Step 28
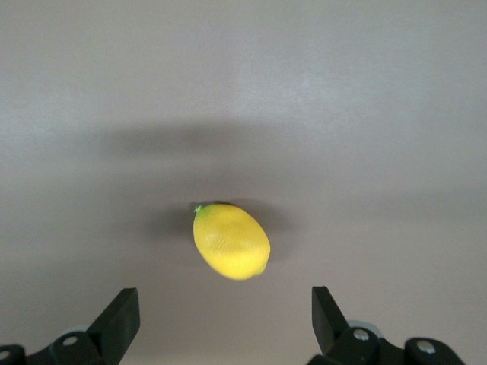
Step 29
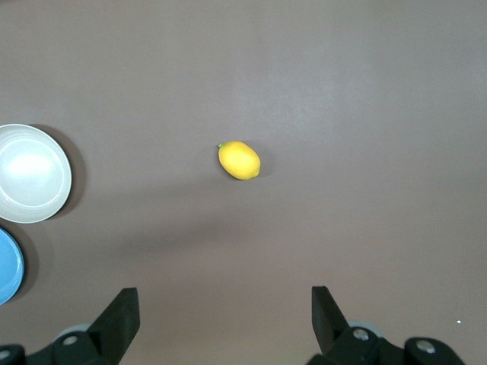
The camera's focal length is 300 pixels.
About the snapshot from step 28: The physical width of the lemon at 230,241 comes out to 7 cm.
